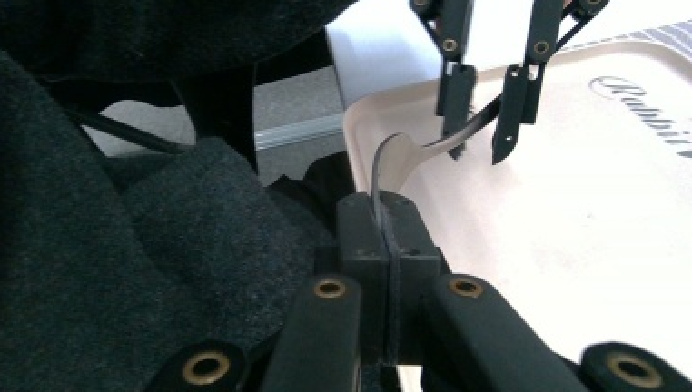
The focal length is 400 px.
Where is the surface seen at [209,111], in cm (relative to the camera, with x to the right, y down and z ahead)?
(-14.7, -9.1, 42.5)

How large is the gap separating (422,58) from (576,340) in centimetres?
27.9

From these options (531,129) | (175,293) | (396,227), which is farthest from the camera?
(531,129)

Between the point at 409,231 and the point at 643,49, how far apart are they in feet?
1.146

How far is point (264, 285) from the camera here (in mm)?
220

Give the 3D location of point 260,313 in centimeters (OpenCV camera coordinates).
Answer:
(-4.6, 6.3, 20.9)

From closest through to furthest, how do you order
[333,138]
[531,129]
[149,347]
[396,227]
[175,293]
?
1. [396,227]
2. [149,347]
3. [175,293]
4. [531,129]
5. [333,138]

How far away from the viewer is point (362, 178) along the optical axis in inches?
11.14

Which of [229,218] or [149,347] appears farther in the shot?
[229,218]

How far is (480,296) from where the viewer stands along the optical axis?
0.071 meters

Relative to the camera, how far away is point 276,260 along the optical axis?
0.769ft

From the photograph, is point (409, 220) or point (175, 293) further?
point (175, 293)

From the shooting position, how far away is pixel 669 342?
187 mm

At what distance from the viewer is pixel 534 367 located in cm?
5.4

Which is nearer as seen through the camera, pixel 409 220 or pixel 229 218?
pixel 409 220

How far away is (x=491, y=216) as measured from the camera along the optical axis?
9.79 inches

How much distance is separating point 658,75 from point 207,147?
0.351 metres

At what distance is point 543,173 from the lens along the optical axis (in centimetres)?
26.5

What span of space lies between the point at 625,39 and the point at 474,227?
229mm

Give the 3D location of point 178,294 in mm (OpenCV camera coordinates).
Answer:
(-94, 55, 218)

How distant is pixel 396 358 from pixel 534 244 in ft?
0.584

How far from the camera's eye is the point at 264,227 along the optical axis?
0.249 m

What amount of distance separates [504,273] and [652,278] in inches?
2.88
